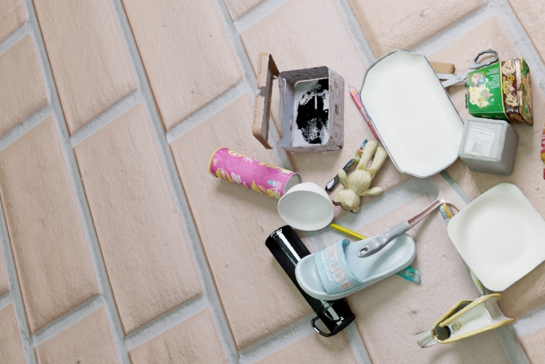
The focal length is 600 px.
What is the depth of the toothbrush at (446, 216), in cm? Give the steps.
Edge pixels: (445, 203), (487, 293)
Physical size across the view ≈ 18.8 cm
Apparent size = √((487 - 445)² + (293 - 203)²) = 99 px
Depth = focal length × physical size / apparent size = 600 × 18.8 / 99 = 113.9 cm
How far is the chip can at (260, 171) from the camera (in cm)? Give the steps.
Edge pixels: (211, 157), (293, 186)
Physical size across the view ≈ 19.6 cm
Apparent size = √((293 - 211)² + (186 - 157)²) = 87 px
Depth = focal length × physical size / apparent size = 600 × 19.6 / 87 = 135.2 cm
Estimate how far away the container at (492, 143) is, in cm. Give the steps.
Edge pixels: (461, 141), (516, 152)
Physical size across the view ≈ 10.4 cm
Apparent size = √((516 - 461)² + (152 - 141)²) = 56 px
Depth = focal length × physical size / apparent size = 600 × 10.4 / 56 = 111.4 cm
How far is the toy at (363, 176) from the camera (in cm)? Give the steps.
Edge pixels: (386, 150), (334, 205)
Physical size across the view ≈ 15.6 cm
Apparent size = √((386 - 334)² + (205 - 150)²) = 76 px
Depth = focal length × physical size / apparent size = 600 × 15.6 / 76 = 123.2 cm
